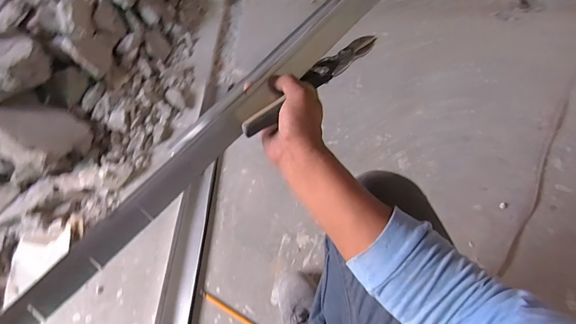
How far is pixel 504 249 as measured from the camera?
0.80m

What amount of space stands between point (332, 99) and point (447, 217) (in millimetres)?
454

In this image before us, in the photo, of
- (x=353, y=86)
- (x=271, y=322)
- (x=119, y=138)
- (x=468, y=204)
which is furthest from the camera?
(x=353, y=86)

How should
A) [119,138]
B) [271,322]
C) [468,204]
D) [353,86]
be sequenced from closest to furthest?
1. [271,322]
2. [468,204]
3. [119,138]
4. [353,86]

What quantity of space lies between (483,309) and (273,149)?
26.7 centimetres

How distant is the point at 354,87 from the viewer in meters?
1.07

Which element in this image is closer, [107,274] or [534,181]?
[107,274]

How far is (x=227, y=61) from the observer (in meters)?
1.14

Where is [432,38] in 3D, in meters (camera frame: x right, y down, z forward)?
(0.515, -0.438, 1.181)

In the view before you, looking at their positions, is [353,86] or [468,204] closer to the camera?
[468,204]

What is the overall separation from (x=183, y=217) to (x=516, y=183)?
35.21 inches

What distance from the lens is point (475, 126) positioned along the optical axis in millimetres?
989

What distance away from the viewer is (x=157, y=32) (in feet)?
3.59

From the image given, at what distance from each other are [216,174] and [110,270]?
1.154ft

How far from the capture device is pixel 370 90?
41.17 inches

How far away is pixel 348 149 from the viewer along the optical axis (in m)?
0.96

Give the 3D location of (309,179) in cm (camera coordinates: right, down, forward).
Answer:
(2.4, 2.0, 38.1)

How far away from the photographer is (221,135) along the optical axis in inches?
16.61

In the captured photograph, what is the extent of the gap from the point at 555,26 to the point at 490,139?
415 mm

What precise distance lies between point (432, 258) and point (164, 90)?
3.034 feet

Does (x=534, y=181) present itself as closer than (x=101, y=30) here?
Yes

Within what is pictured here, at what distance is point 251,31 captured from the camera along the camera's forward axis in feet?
3.99

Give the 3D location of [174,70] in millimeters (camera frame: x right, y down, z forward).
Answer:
(-372, -298, 1072)
